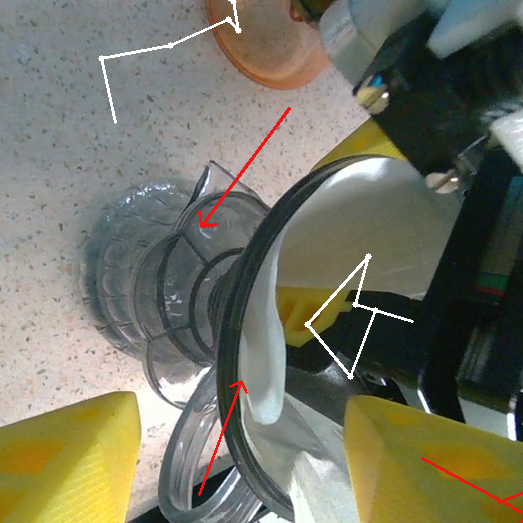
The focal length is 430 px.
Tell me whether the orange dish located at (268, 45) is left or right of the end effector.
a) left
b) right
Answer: b
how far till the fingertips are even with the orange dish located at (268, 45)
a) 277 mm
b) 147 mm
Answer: a
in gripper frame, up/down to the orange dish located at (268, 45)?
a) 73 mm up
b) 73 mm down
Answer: a
